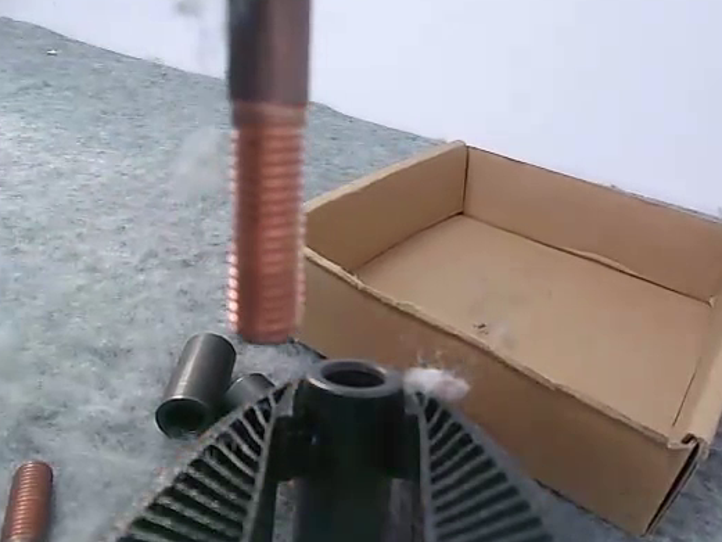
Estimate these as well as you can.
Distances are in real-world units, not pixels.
direct distance pixel (338, 119)–pixel (618, 264): 25.5 cm
pixel (682, 519)–pixel (657, 355) distance: 7.8 cm
true distance pixel (9, 471) to pixel (708, 53): 39.0 cm
